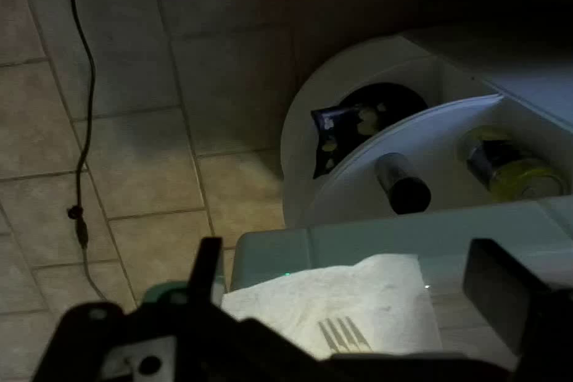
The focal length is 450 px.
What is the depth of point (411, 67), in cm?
77.4
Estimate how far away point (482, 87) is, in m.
0.601
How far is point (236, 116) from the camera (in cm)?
118.5
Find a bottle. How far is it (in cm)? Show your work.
Pixel: (509, 169)
Edge pixels: (492, 195), (527, 149)
Span in pixels = sqrt((527 - 492)^2 + (195 - 149)^2) = 58 px
Real span: about 6.3 cm
Depth = focal length * real span / span in pixels = 450 * 6.3 / 58 = 48.9 cm
